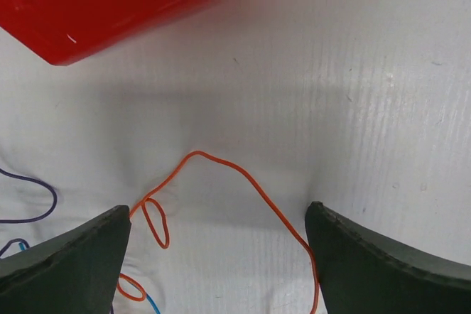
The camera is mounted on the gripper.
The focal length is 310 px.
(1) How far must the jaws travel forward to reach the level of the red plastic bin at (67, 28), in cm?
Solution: 2.3
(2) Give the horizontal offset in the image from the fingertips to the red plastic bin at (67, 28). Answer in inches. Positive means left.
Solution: +2.0
